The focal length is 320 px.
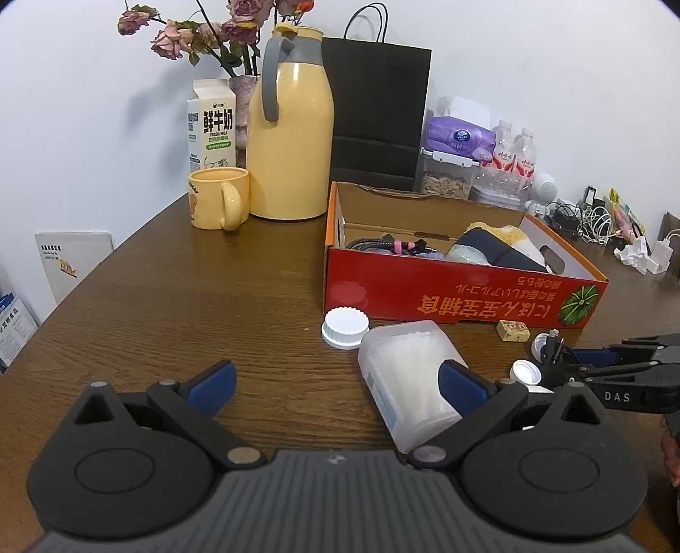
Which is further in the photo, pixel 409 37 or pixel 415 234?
pixel 409 37

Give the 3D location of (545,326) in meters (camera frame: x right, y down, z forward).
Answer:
(0.235, 0.048, 0.302)

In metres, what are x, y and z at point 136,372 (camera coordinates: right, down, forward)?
(-0.160, 0.070, 0.209)

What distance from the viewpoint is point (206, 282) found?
0.33 metres

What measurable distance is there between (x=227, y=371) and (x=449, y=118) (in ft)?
1.98

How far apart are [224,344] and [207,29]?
57.4 centimetres

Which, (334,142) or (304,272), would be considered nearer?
(304,272)

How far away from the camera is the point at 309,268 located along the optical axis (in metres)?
0.37

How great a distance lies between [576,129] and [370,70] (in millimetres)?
584

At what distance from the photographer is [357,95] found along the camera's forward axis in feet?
1.69

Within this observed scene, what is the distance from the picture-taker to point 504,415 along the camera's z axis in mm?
72

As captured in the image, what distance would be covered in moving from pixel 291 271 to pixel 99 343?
0.732 feet

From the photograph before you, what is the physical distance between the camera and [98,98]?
0.56 m

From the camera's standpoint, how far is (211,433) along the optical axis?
0.216 feet

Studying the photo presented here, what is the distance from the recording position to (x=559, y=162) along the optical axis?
0.65 metres

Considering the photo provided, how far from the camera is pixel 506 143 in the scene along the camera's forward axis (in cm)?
62.1

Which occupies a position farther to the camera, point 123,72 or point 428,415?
point 123,72
